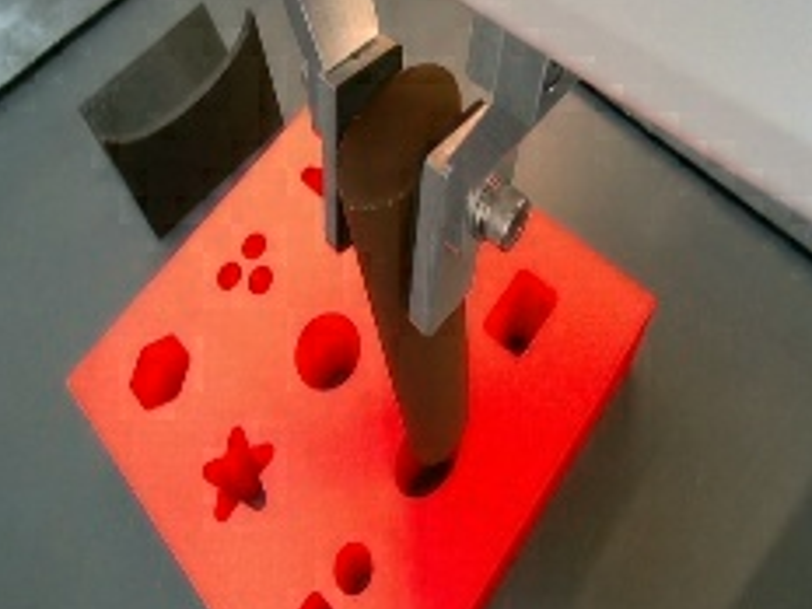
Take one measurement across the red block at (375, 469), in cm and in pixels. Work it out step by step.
True size ≈ 23.3 cm
Opposite edges: (126, 316), (513, 555)
Apparent size = √((513 − 126)² + (555 − 316)²) = 455 px
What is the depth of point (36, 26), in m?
0.499
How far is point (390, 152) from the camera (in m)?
0.126
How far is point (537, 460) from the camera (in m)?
0.250
